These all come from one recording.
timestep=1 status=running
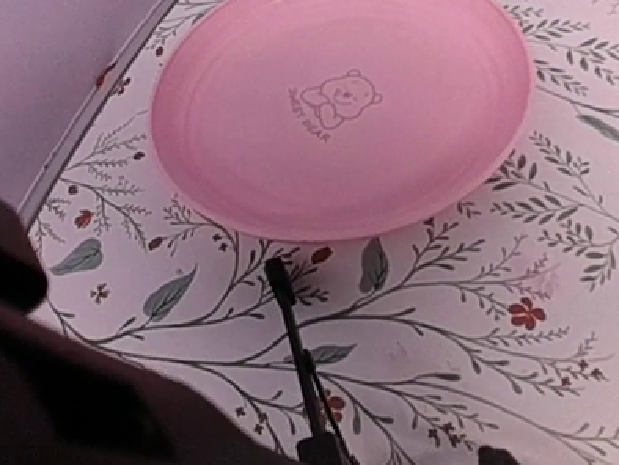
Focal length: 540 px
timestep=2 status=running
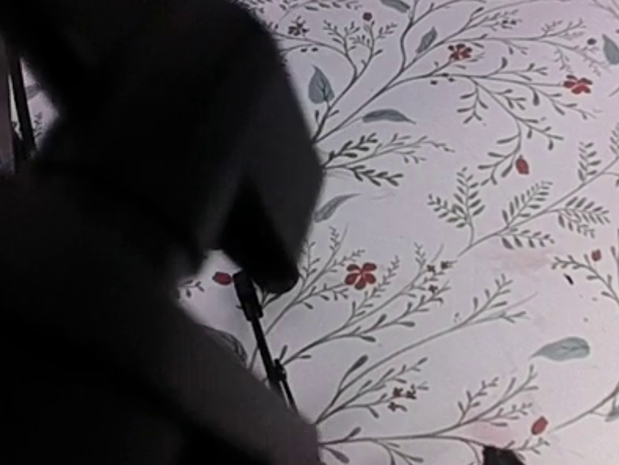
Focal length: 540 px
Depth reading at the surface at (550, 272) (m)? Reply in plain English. The camera sees the surface at (550, 272) at a depth of 0.224 m.
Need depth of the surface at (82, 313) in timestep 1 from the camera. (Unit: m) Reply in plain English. In camera coordinates, the surface at (82, 313) in timestep 1 has a depth of 0.249 m.
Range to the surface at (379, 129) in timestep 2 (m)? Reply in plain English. From the lens, the surface at (379, 129) in timestep 2 is about 0.279 m away.
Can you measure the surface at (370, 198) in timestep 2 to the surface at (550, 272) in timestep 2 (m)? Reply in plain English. The straight-line distance between the surface at (370, 198) in timestep 2 and the surface at (550, 272) in timestep 2 is 0.092 m.
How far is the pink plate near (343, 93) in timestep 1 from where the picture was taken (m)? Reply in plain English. In camera coordinates, the pink plate near (343, 93) in timestep 1 has a depth of 0.279 m.
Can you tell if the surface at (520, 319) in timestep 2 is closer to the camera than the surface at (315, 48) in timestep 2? Yes.
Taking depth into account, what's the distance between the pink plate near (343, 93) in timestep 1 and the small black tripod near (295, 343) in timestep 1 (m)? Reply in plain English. Measured point to point, the pink plate near (343, 93) in timestep 1 and the small black tripod near (295, 343) in timestep 1 are 0.136 m apart.
